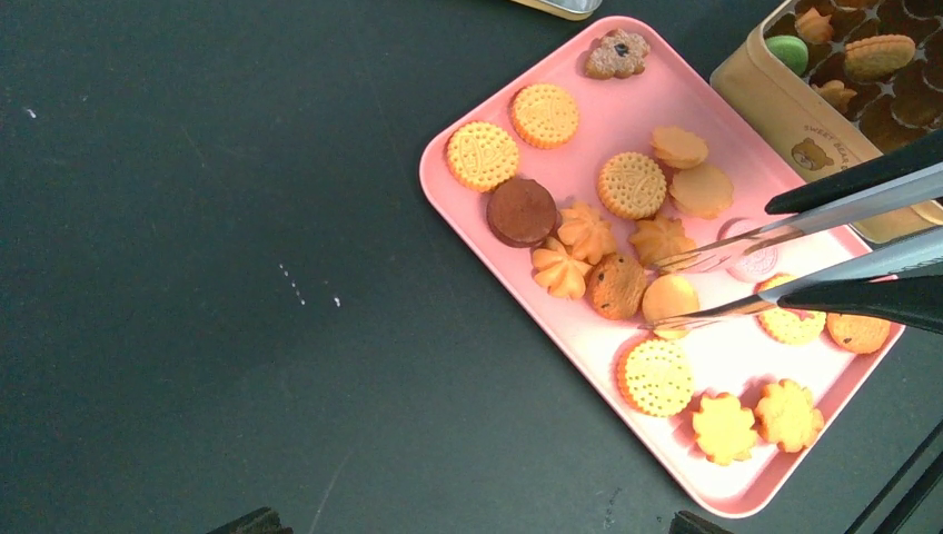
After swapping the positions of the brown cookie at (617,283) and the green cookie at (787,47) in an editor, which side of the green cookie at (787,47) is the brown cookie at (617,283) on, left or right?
right

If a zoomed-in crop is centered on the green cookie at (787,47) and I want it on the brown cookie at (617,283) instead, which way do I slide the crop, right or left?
left

